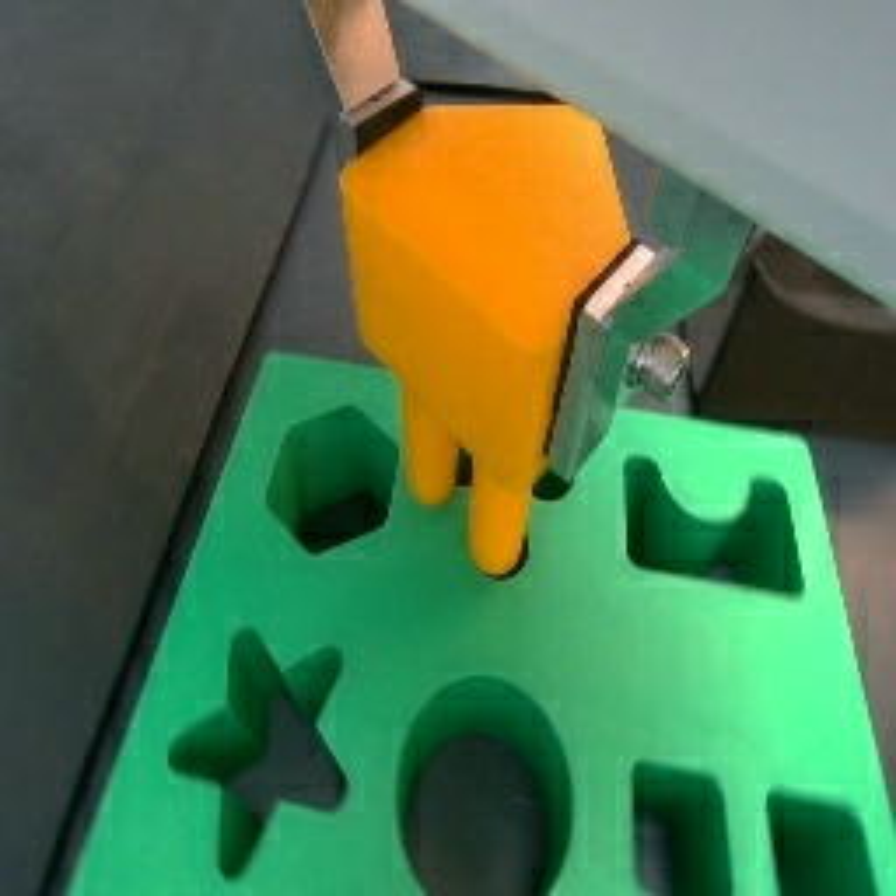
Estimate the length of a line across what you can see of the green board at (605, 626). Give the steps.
Real size ≈ 23.4 cm
Opposite edges: (169, 626), (845, 626)
Size in pixels = 845 - 169 = 676 px
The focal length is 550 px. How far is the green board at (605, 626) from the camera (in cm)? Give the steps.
Distance = focal length * real size / size in pixels = 550 * 23.4 / 676 = 19.0 cm
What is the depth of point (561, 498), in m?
0.212
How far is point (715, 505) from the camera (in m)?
0.211
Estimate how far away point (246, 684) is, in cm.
19.8
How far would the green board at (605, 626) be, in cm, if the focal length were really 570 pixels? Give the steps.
Distance = focal length * real size / size in pixels = 570 * 23.4 / 676 = 19.7 cm
